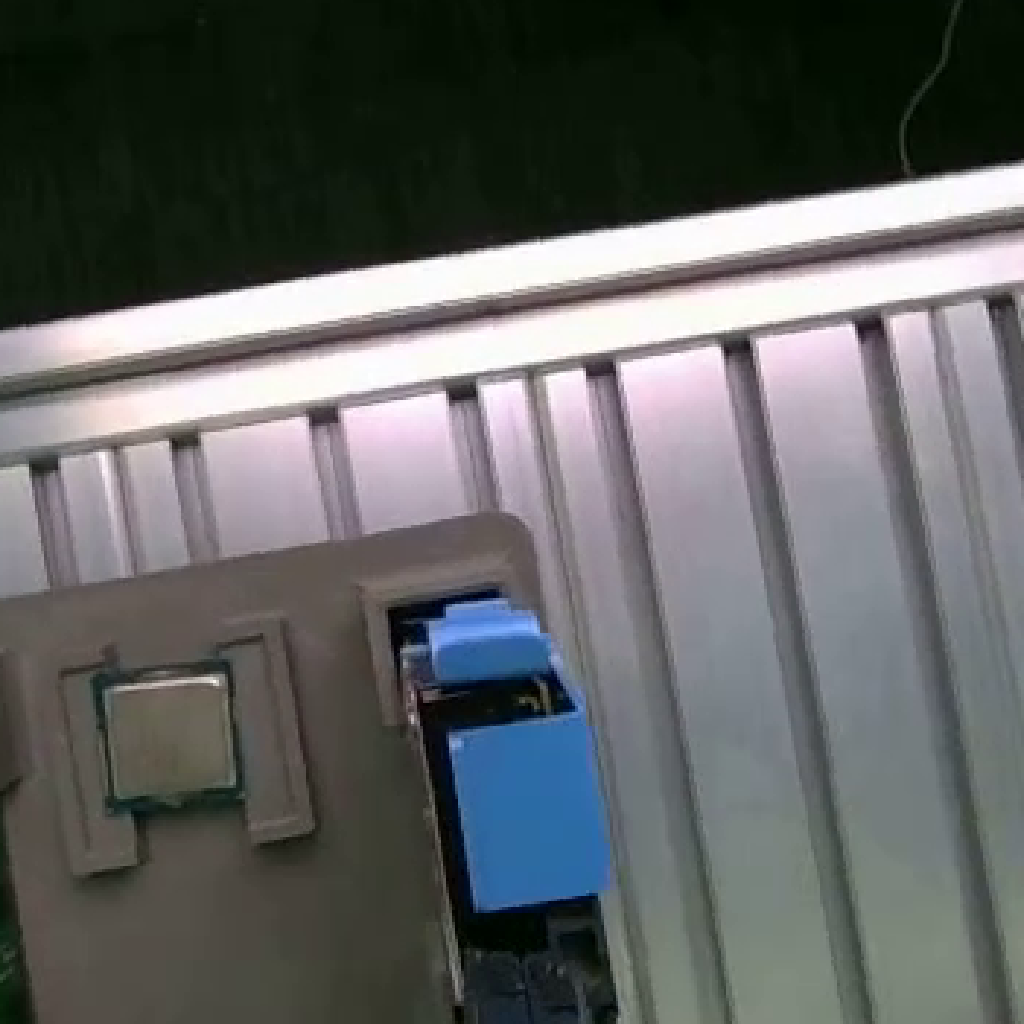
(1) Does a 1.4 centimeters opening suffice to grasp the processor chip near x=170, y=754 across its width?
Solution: no
